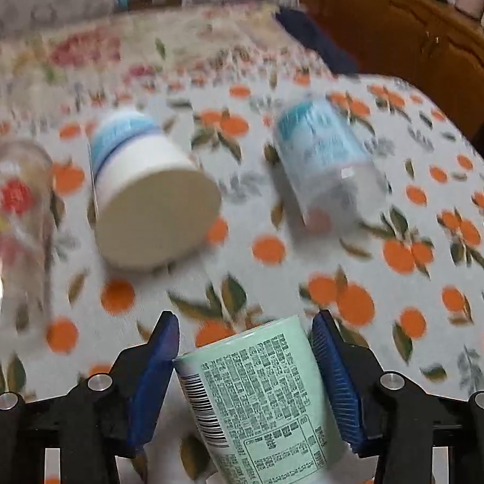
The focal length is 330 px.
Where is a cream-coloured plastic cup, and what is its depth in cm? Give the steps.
Position in the image: (156, 203)
Edge pixels: (93, 192), (216, 184)
Size in pixels = √((216 - 93)² + (192 - 184)²) = 123 px
True size ≈ 6.3 cm
Distance = focal length × true size / size in pixels = 330 × 6.3 / 123 = 16.9 cm
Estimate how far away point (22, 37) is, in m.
0.896
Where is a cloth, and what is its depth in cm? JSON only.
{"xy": [448, 269], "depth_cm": 21.5}
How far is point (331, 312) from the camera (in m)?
0.189
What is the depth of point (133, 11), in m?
1.360
